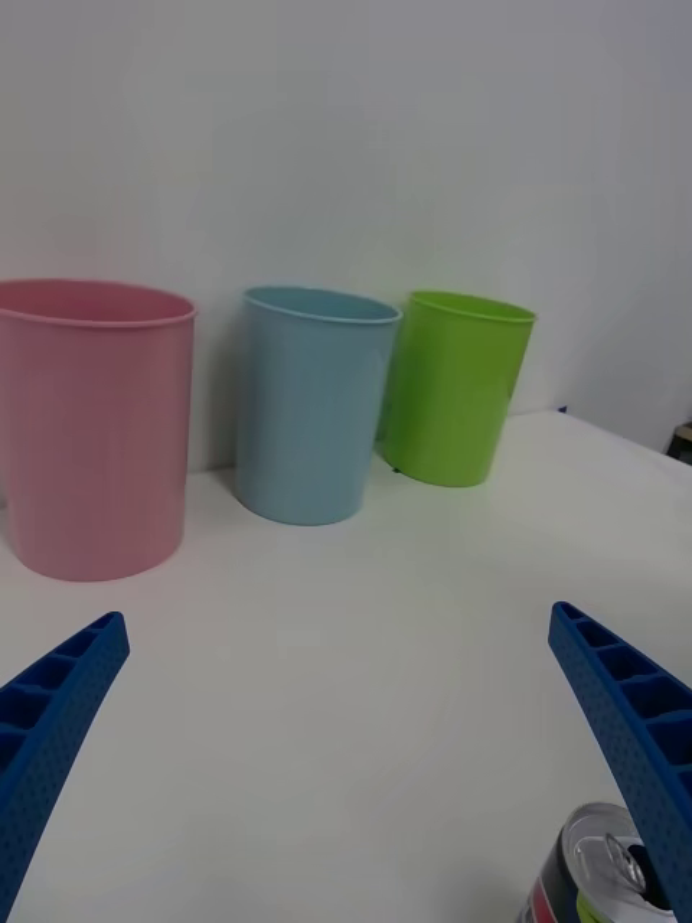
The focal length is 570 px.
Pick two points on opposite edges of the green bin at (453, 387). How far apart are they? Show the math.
True size ≈ 26.7 cm
Edges: (425, 481), (474, 297)
Size in the image = √((474 − 425)² + (481 − 297)²) = 190 px
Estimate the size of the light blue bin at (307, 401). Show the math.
True size ≈ 26.7 cm
Edges: (279, 522), (325, 290)
Size in the image = √((325 − 279)² + (522 − 290)²) = 237 px
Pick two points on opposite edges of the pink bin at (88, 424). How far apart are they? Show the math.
True size ≈ 27.0 cm
Edges: (97, 281), (97, 580)
Size in the image = 580 − 281 = 299 px
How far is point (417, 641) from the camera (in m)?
0.47
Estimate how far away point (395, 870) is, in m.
0.30
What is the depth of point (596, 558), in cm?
62.9
